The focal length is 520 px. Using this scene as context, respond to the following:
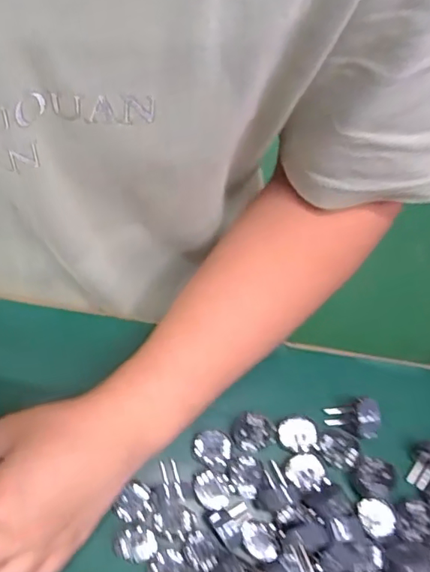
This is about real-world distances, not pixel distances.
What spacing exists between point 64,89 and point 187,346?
15.9 cm

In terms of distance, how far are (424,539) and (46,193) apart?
33.0 cm

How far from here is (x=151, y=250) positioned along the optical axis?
39.0cm

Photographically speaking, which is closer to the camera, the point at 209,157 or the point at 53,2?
the point at 53,2

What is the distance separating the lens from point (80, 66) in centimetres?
24.2

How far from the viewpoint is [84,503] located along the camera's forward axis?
30.0cm

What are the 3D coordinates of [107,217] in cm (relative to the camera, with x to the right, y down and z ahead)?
(-6.9, -3.9, 33.0)

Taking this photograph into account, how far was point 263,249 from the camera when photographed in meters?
0.362

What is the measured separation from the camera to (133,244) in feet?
1.216

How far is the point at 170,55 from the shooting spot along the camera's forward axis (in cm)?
24.2

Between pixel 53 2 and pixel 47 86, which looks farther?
pixel 47 86

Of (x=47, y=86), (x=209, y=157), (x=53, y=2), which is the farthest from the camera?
(x=209, y=157)

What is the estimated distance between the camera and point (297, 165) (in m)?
0.351

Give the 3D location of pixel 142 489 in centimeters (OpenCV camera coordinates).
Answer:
(-5.1, 14.3, 34.2)

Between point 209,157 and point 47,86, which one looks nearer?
point 47,86

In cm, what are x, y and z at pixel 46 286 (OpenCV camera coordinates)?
(-12.5, 0.3, 37.6)

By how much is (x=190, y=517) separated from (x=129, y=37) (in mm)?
277

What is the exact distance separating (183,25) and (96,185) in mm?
98

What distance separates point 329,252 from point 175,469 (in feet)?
0.583

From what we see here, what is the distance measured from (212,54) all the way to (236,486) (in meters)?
0.257

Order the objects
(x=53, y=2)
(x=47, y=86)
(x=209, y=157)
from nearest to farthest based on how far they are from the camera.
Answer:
(x=53, y=2), (x=47, y=86), (x=209, y=157)

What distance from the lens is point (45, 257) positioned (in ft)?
1.136

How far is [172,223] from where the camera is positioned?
36.0 centimetres
